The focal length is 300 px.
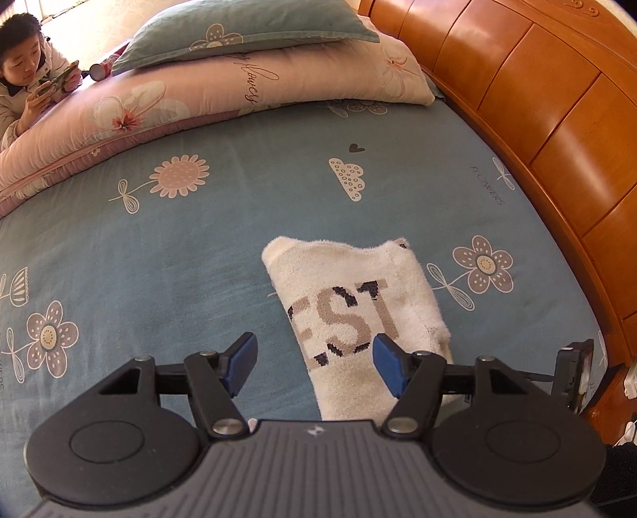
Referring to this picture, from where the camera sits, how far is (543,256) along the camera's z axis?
592 mm

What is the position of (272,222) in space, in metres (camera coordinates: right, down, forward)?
(-0.082, -0.091, 0.564)

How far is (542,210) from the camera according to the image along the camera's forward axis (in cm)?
64.7

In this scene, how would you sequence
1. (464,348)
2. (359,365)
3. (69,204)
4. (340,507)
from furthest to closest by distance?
(69,204) > (464,348) > (359,365) > (340,507)

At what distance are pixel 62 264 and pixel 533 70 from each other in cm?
127.7

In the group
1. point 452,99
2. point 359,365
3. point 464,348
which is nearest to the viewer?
point 359,365

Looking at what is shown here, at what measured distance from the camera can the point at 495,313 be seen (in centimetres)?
51.3

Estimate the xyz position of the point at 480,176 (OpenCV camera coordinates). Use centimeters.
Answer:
(45.2, -25.6, 69.8)

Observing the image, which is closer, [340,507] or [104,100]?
[340,507]

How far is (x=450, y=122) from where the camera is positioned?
2.652 ft

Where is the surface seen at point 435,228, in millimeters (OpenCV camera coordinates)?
(256, -90, 598)

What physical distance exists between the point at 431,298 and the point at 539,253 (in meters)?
0.41

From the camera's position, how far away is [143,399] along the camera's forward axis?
0.06 meters

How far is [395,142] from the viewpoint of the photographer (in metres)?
0.72

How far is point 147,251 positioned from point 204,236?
0.12m

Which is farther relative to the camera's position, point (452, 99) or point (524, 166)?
point (452, 99)

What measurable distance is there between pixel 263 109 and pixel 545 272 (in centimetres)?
86.2

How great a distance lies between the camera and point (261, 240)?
54.3 cm

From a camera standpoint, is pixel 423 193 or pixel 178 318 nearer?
pixel 178 318

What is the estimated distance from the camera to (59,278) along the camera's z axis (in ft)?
1.51

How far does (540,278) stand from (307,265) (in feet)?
1.82

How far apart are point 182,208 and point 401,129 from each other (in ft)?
2.02

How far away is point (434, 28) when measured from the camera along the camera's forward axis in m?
0.75
